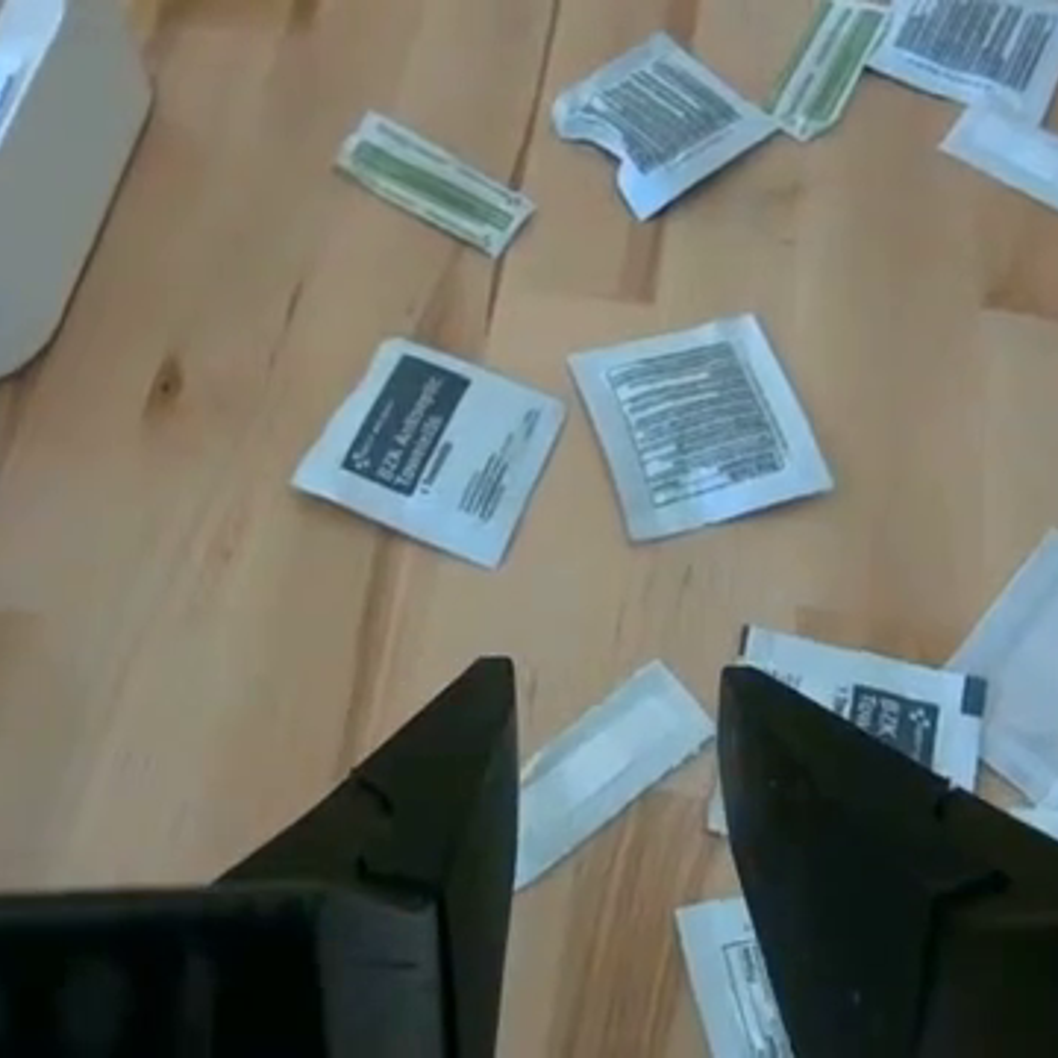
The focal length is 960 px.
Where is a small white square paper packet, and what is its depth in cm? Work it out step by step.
Position in the image: (430, 454)
Opposite edges: (342, 408), (534, 489)
Size in pixels = √((534 − 342)² + (489 − 408)²) = 208 px
Real size ≈ 5.5 cm
Distance from the camera = focal length × real size ÷ size in pixels = 960 × 5.5 ÷ 208 = 25.4 cm
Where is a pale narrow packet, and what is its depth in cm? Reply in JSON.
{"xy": [653, 107], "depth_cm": 28.3}
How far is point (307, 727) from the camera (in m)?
0.221
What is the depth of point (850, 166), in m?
0.276
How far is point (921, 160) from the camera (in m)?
0.276
